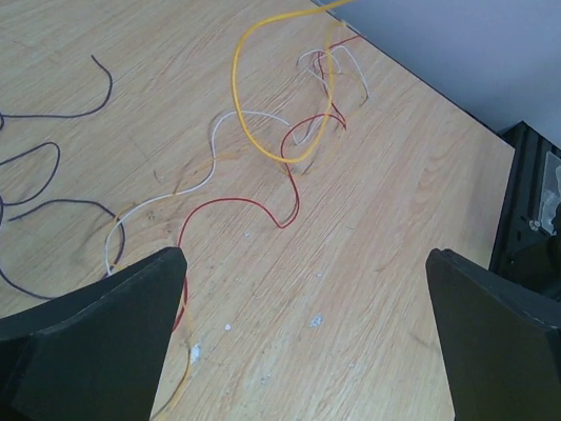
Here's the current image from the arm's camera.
What's the distance from my viewpoint to the spot at (x=203, y=356)?
[a] 53 centimetres
[b] 34 centimetres
=> [b]
How far would I have to move to get from the spot at (x=462, y=233) to the spot at (x=412, y=185) in a straight line?
[a] 9 centimetres
[b] 5 centimetres
=> [a]
Find the distance between the spot at (x=462, y=233) and the camera.
[a] 89 centimetres
[b] 29 centimetres
[c] 51 centimetres
[d] 17 centimetres
=> [c]
Depth to the spot at (x=527, y=12), please.
[a] 9 centimetres
[b] 57 centimetres
[c] 31 centimetres
[d] 17 centimetres
=> [b]
